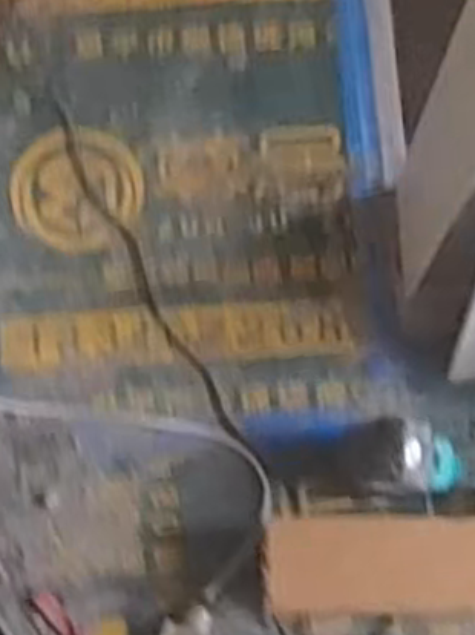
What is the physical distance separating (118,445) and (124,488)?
5.3 cm

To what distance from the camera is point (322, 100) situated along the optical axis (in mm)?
1496

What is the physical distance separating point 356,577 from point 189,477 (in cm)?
23.1

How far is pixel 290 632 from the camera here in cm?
127.2

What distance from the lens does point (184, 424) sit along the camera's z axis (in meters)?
1.354

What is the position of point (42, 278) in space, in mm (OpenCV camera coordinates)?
(-245, -48, 1411)

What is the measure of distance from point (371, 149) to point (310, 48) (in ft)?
0.538

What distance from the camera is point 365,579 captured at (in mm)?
1291

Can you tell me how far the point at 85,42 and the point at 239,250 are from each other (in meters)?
0.353

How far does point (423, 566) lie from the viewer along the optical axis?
1.296 m

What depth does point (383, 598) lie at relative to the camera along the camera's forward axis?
4.237 feet

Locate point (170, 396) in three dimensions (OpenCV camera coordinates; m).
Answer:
(-0.082, 0.097, 1.367)

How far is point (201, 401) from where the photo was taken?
136.5cm

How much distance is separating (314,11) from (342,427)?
0.558 metres

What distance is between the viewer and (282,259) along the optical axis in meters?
1.426

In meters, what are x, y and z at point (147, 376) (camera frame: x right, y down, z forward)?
(-0.110, 0.073, 1.374)

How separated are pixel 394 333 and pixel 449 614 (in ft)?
1.147

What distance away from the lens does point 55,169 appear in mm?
1456
